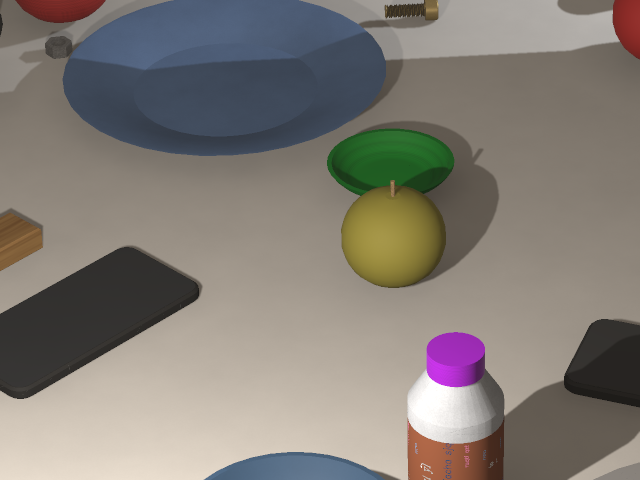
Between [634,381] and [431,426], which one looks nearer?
[431,426]

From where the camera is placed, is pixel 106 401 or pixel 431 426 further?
pixel 106 401

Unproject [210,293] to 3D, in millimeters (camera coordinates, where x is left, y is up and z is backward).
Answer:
(65, -32, -1583)

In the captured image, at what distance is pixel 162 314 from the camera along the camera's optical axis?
155.6cm

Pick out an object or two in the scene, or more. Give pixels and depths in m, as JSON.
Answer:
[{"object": "nut", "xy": [58, 47], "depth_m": 1.820}, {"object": "bowl", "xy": [390, 160], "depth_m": 1.695}]

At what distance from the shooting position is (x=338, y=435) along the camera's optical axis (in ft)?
4.804

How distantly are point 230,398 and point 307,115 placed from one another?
300 mm

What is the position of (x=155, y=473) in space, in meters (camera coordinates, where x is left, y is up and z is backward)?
(0.089, -0.127, -1.440)

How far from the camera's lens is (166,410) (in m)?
1.487

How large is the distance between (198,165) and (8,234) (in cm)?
15.0

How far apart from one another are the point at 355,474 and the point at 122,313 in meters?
0.225

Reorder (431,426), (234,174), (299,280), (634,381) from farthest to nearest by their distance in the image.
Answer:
(234,174)
(299,280)
(634,381)
(431,426)

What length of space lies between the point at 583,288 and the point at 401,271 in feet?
0.368

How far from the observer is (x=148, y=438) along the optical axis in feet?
4.811

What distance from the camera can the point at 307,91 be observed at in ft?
5.808

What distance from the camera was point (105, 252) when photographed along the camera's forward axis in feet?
5.323

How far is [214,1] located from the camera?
72.95 inches

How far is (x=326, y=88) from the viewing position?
176.8 cm
